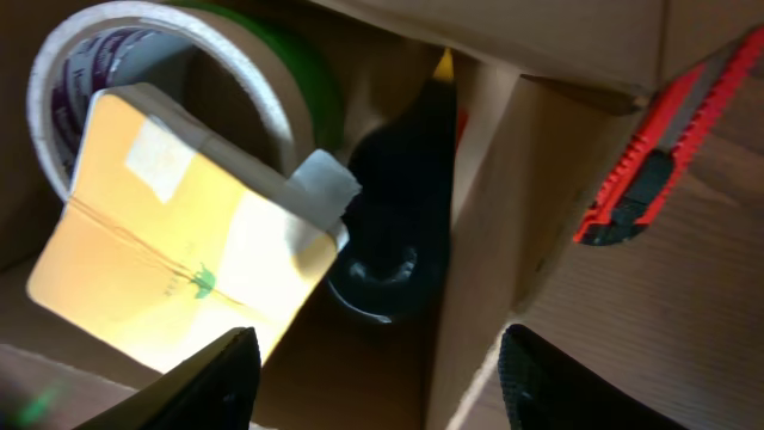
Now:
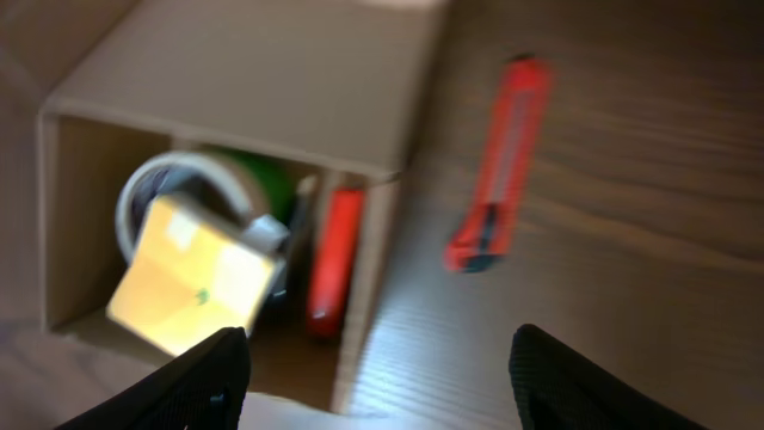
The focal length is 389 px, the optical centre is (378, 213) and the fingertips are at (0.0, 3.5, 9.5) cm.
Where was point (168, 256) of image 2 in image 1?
[134, 207]
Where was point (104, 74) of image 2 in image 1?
out of view
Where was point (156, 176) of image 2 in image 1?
[101, 46]
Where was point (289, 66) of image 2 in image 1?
out of view
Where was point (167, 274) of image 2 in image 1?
[133, 238]
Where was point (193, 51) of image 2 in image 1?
out of view
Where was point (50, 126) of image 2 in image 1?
out of view
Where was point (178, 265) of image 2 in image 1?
[154, 225]
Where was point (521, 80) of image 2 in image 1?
out of view
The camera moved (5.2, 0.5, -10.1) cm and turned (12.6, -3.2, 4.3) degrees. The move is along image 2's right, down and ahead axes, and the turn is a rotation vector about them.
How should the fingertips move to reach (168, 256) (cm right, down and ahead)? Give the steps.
In image 1: (134, 207)
Lens distortion: small
Without the rotation = (134, 207) rotated by (-12.6, 3.2, -4.3) degrees = (161, 310)
Shift in y = 310 - 256 = 54 px
Pixels from centre = 310 - 213 = 97 px
Depth = (focal length × move down - pixels from centre × move ahead) / shift = (389 × 0.5 - 97 × (-10.1)) / 54 = (194.5 - (-979.7)) / 54 = 1174.2 / 54 = 21.7 cm
Right of the camera = (x - centre x) × depth / focal length = (168 - 378) × 21.7 / 389 = -11.7 cm
Down from the camera = (y - centre y) × depth / focal length = (256 - 213) × 21.7 / 389 = 2.4 cm
Offset = (right, down, depth) - fingertips = (-11.7, 2.4, 21.7) - (0.0, 3.5, 9.5) = (-11.7, -1.1, 12.2) cm
Would closing now pinch that exact spot? no
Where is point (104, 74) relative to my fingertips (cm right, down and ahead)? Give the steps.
In image 1: out of view, so can't triangulate
Depth by eye ≈ 21.3 cm
Right of the camera ≈ -15.2 cm
Down from the camera ≈ -7.7 cm
Offset = (right, down, depth) - fingertips = (-15.2, -7.7, 21.3) - (0.0, 3.5, 9.5) = (-15.2, -11.2, 11.8) cm
Would closing now pinch that exact spot? no
